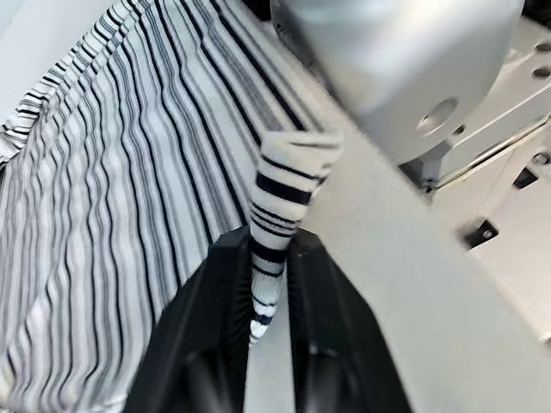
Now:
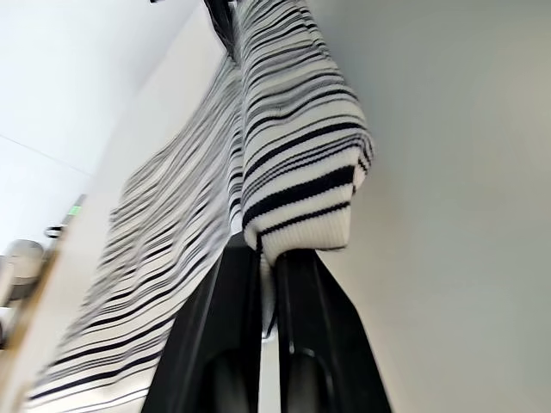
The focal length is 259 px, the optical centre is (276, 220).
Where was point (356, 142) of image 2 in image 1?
moved
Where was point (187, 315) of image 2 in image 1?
on the gripper
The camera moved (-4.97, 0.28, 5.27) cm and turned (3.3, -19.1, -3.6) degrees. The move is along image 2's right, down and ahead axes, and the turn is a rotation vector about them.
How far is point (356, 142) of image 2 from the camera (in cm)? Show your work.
In image 1: it moved, so can't triangulate
Depth by eye ~ 7.8 cm
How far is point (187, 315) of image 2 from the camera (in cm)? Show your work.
In image 1: it moves with the camera, so can't triangulate
Depth by eye ~ 6.1 cm
